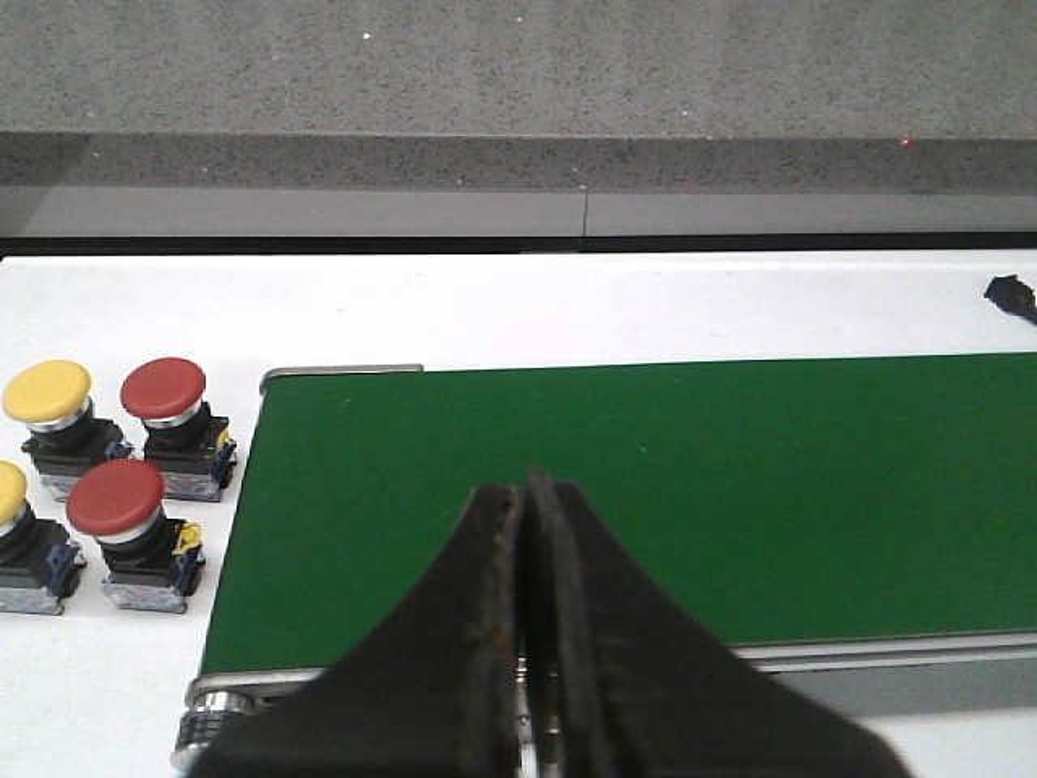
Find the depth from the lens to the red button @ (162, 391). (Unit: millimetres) Approximately 376 mm.
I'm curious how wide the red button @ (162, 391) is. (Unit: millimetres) Approximately 38 mm.
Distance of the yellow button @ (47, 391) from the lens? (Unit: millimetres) Approximately 373 mm.
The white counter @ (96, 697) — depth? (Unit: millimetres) Approximately 344 mm.
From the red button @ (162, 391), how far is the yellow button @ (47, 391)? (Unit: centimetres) Approximately 5.2 cm.
